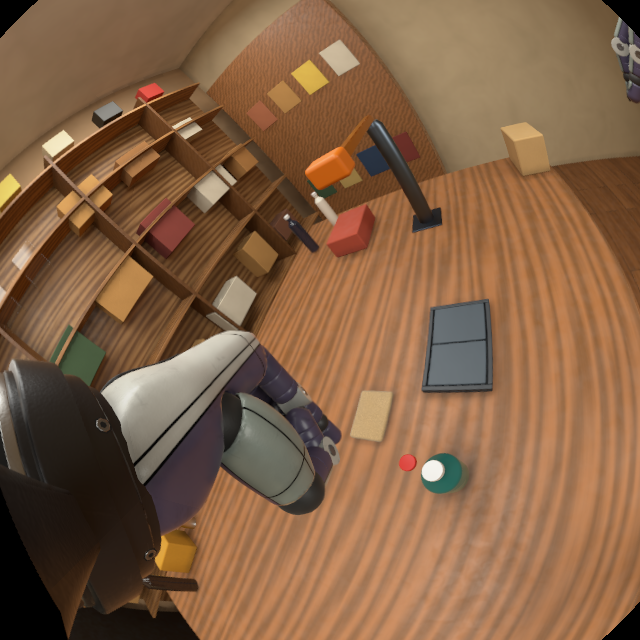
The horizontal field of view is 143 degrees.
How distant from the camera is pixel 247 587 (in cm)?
46.8

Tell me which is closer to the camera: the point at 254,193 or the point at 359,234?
the point at 359,234

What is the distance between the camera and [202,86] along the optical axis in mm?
1882

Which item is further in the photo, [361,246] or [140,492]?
[361,246]

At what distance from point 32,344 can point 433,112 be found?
3.57m

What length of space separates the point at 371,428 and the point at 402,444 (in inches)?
3.68

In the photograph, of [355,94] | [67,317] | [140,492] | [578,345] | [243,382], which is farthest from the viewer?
[355,94]

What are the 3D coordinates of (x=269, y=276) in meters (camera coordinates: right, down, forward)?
(-0.465, -0.400, 2.313)

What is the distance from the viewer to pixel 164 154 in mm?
1537

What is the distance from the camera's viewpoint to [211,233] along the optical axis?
188.3 centimetres

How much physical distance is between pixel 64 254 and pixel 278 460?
1.89 m

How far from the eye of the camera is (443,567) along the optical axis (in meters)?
0.30

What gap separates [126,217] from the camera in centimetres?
134.0

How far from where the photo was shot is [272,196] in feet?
7.99

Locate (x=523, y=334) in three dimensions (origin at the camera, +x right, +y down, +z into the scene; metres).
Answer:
(0.506, 0.036, 0.499)

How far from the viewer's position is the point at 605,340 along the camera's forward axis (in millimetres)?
328

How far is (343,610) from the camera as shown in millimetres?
324

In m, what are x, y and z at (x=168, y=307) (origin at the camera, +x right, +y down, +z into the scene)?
(-1.054, -0.087, 1.574)

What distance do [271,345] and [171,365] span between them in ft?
3.63

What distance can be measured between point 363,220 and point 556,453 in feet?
3.77

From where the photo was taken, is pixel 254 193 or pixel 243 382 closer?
pixel 243 382

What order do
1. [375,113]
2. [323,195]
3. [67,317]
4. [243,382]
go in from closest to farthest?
[243,382] < [67,317] < [375,113] < [323,195]

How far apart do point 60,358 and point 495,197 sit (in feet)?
7.15
